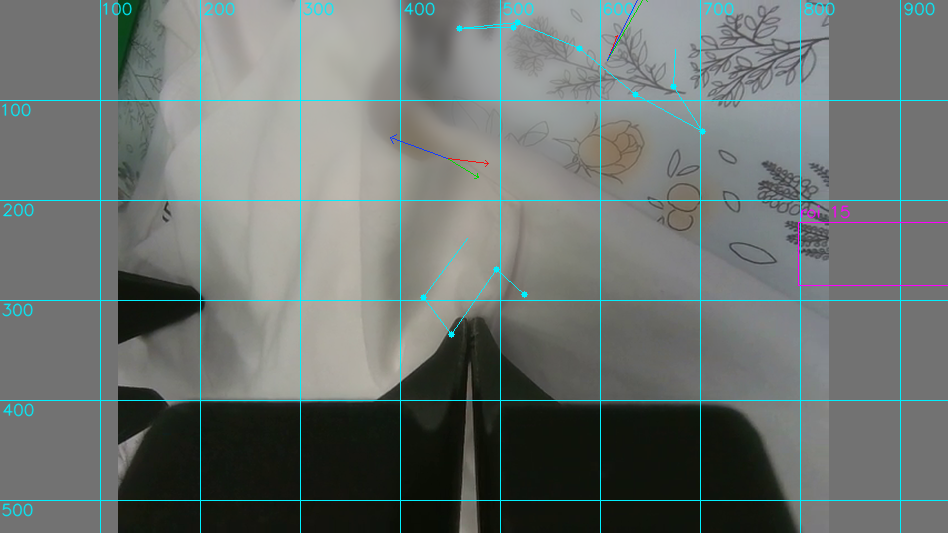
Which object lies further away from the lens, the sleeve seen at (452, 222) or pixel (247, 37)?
pixel (247, 37)

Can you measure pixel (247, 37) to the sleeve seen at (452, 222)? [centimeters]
around 14.8 centimetres

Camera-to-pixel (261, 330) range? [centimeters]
around 20.8 centimetres

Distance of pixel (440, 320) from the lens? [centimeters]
around 16.1 centimetres

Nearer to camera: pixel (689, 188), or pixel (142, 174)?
pixel (689, 188)

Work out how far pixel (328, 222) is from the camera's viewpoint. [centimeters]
around 18.3 centimetres

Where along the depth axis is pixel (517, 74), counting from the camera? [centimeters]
around 14.5 centimetres

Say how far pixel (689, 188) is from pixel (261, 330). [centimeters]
around 19.1 centimetres

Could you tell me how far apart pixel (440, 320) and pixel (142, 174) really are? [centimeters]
around 22.8 centimetres

